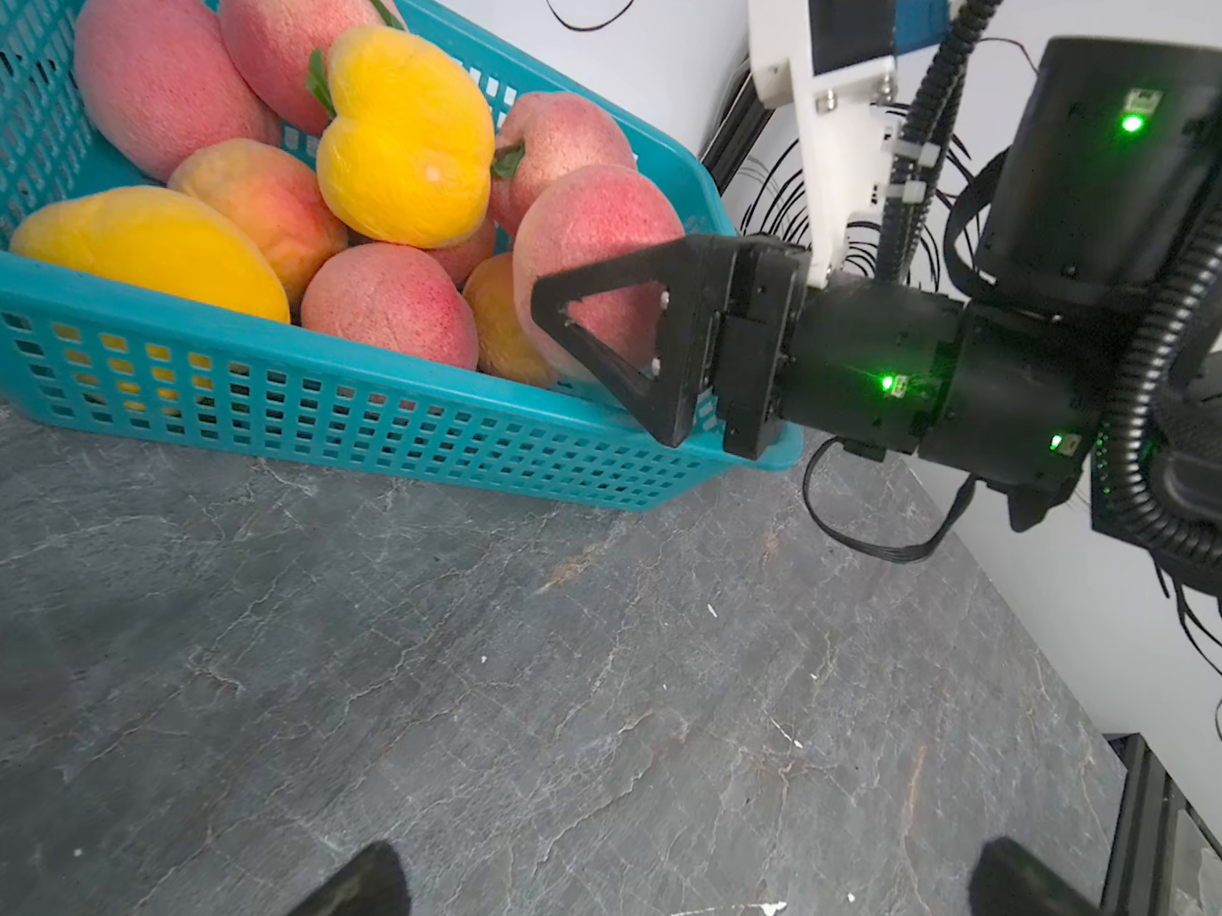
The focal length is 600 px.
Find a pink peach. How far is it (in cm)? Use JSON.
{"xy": [167, 96], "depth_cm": 25.8}
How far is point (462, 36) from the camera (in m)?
0.335
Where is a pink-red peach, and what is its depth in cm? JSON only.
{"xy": [600, 215], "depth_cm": 23.2}
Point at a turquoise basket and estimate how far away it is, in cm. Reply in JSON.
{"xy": [84, 371], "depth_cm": 19.8}
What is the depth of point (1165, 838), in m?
0.526
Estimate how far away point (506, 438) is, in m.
0.271
